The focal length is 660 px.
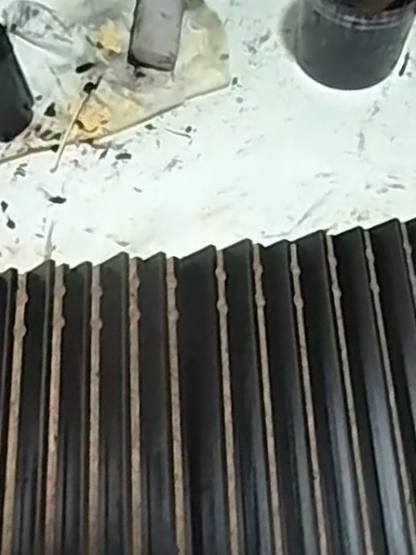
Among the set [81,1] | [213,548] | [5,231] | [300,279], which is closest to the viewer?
[213,548]

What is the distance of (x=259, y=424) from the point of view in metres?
0.349

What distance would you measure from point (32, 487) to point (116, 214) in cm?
18.7

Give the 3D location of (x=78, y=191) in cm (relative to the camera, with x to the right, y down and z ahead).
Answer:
(-9.0, -6.0, 45.4)

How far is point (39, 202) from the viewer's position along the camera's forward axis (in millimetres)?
450

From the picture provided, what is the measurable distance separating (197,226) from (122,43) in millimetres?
159

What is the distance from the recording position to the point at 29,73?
48.3 cm

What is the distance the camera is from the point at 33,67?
1.594 feet

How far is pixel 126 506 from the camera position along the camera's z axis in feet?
1.102

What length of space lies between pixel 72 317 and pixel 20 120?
0.176 metres

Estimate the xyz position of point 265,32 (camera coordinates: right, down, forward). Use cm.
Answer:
(4.5, -19.0, 50.7)

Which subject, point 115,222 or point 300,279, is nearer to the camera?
point 300,279

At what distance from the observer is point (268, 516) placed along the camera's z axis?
0.333 meters

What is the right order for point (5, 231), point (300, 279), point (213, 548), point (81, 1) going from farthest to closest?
point (81, 1) → point (5, 231) → point (300, 279) → point (213, 548)

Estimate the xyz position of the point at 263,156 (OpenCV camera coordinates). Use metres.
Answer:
(0.039, -0.085, 0.462)

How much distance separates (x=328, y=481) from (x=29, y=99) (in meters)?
0.331

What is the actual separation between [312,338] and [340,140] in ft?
0.552

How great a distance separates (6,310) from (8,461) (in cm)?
8.5

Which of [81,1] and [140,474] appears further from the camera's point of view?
[81,1]

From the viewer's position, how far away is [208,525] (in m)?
0.333

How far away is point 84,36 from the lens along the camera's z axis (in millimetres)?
486

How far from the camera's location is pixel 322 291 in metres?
0.378

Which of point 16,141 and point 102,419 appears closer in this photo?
point 102,419
